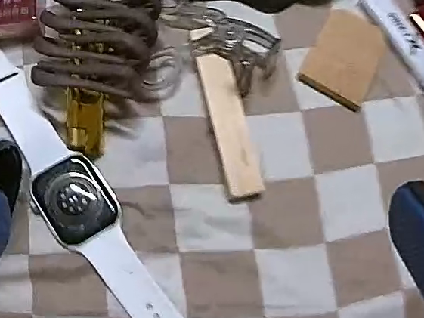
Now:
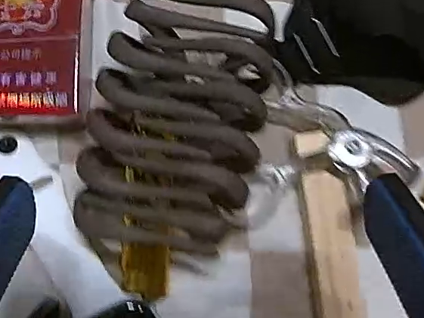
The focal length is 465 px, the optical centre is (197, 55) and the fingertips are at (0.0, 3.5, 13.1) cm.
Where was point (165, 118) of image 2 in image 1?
[94, 9]
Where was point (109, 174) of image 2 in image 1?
[57, 45]
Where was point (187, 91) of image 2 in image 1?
out of view
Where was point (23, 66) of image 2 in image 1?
out of view
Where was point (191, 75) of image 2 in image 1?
out of view
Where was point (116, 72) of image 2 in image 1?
out of view
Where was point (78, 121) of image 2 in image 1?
[36, 24]
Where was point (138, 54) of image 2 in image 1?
out of view
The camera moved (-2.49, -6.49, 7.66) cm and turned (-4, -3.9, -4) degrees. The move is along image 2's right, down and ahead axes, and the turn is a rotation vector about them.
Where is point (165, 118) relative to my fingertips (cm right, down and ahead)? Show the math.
In image 1: (94, 9)
Lens distortion: small
Corrected for the turn = (94, 9) rotated by (4, 3.9, 4) degrees = (130, -29)
Disparity in y = -29 − 118 = -147 px
Pixels from centre = -29 − 55 = -84 px
Depth = (focal length × move down − pixels from centre × move ahead) ÷ disparity = (465 × (-6.49) − (-84) × 7.66) ÷ (-147) = (-3017.85 − (-643.44)) ÷ (-147) = -2374.41 ÷ (-147) = 16.2 cm
Right of the camera = (x − centre x) × depth ÷ focal length = (165 − 197) × 16.2 ÷ 465 = -1.1 cm
Down from the camera = (y − centre y) × depth ÷ focal length = (118 − 55) × 16.2 ÷ 465 = 2.2 cm
From the fingertips = (right, down, depth) − fingertips = (-1.1, 2.2, 16.2) − (0.0, 3.5, 13.1) = (-1.1, -1.3, 3.1) cm
Would the fingertips close on that exact spot? no
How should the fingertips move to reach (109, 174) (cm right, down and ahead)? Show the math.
In image 1: (57, 45)
Lens distortion: small
Corrected for the turn = (57, 45) rotated by (4, 3.9, 4) degrees = (92, 4)
Disparity in y = 4 − 174 = -170 px
Pixels from centre = 4 − 55 = -51 px
Depth = (focal length × move down − pixels from centre × move ahead) ÷ disparity = (465 × (-6.49) − (-51) × 7.66) ÷ (-170) = (-3017.85 − (-390.66)) ÷ (-170) = -2627.19 ÷ (-170) = 15.5 cm
Right of the camera = (x − centre x) × depth ÷ focal length = (109 − 197) × 15.5 ÷ 465 = -2.9 cm
Down from the camera = (y − centre y) × depth ÷ focal length = (174 − 55) × 15.5 ÷ 465 = 4.0 cm
From the fingertips = (right, down, depth) − fingertips = (-2.9, 4.0, 15.5) − (0.0, 3.5, 13.1) = (-2.9, 0.5, 2.4) cm
Would the fingertips close on that exact spot? no
